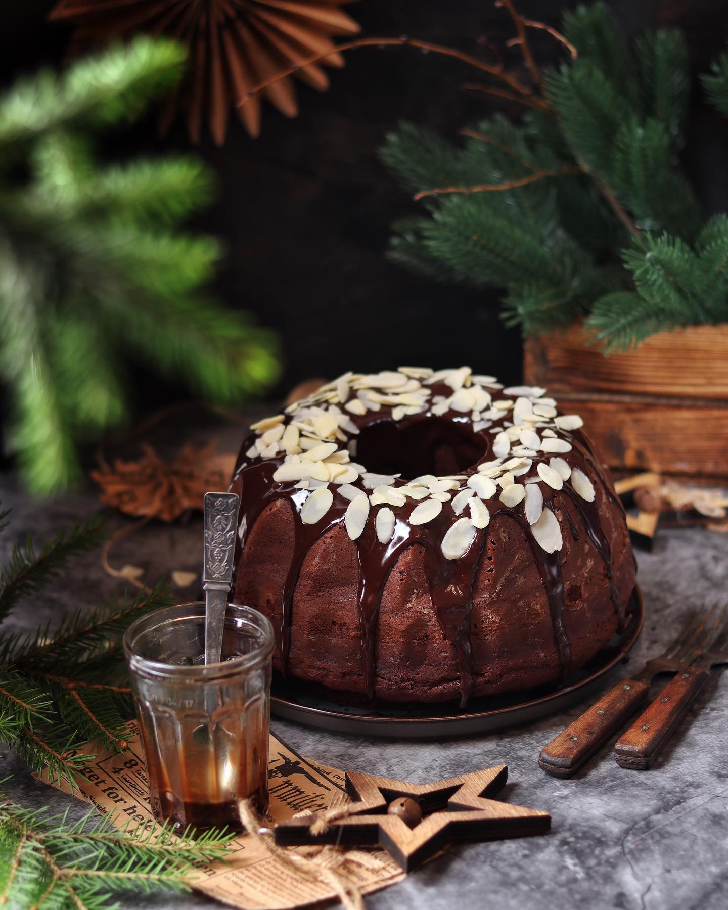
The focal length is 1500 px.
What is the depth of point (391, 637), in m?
0.785
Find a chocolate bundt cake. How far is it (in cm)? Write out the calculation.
Pixel: (430, 536)
Opposite edges: (242, 509), (632, 569)
Apparent size = sqrt((632 - 242)**2 + (569 - 509)**2) = 395 px
Real size ~ 21.2 cm
Distance = focal length * real size / apparent size = 1500 * 21.2 / 395 = 80.5 cm
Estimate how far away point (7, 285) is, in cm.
51.2
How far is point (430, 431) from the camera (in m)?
0.907
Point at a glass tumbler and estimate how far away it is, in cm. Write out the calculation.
Pixel: (202, 714)
Opposite edges: (195, 604), (209, 826)
Apparent size = sqrt((209 - 195)**2 + (826 - 604)**2) = 222 px
Real size ~ 10.7 cm
Distance = focal length * real size / apparent size = 1500 * 10.7 / 222 = 72.3 cm
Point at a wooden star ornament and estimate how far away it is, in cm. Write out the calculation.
Pixel: (417, 816)
Opposite edges: (275, 830), (548, 814)
Apparent size = sqrt((548 - 275)**2 + (830 - 814)**2) = 273 px
Real size ~ 13.1 cm
Distance = focal length * real size / apparent size = 1500 * 13.1 / 273 = 72.0 cm
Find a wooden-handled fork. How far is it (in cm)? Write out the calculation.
Pixel: (619, 704)
Opposite edges: (546, 772), (712, 615)
Apparent size = sqrt((712 - 546)**2 + (772 - 615)**2) = 228 px
Real size ~ 12.1 cm
Distance = focal length * real size / apparent size = 1500 * 12.1 / 228 = 79.6 cm
